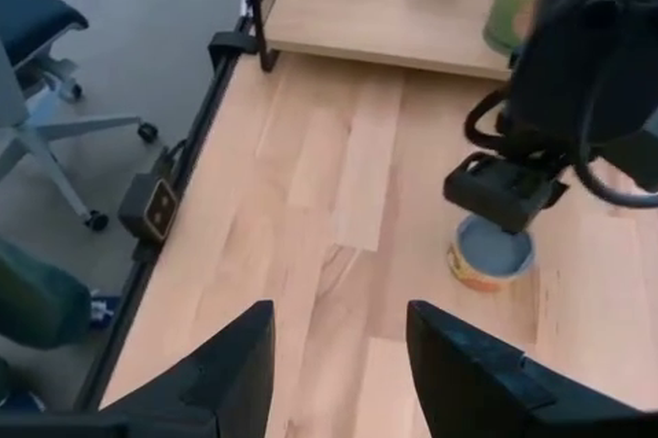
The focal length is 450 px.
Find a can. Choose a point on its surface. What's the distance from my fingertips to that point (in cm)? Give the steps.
Where the fingertips would meet: at (346, 318), depth ≈ 10.9 cm
Can: at (489, 251), depth ≈ 36.7 cm
Forward = object depth - fingertip depth = 36.7 - 10.9 = 25.8 cm
Right of the fingertips ≈ 14.3 cm
Down from the fingertips ≈ -1.0 cm
Distance = √(forward² + right² + down²) = √(25.8² + 14.3² + (-1.0)²) = 29.5 cm
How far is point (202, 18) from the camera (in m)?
1.84
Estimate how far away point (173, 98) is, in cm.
162.8
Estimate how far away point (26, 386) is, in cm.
120.1
